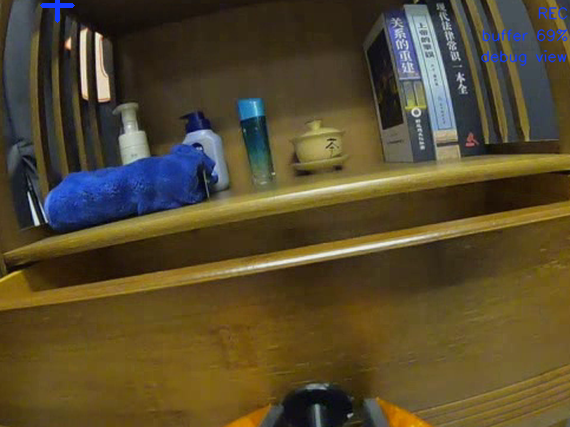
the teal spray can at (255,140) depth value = 57.4 cm
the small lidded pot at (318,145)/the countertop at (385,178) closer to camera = The countertop
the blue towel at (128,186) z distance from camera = 35.9 cm
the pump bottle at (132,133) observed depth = 56.7 cm
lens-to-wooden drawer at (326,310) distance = 12.9 cm
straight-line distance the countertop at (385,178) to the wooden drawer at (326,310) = 18.1 cm
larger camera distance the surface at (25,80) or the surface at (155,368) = The surface at (25,80)
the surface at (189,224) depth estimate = 29.2 cm
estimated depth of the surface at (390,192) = 28.4 cm
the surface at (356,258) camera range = 12.6 cm
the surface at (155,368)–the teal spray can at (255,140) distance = 48.1 cm
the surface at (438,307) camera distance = 12.8 cm
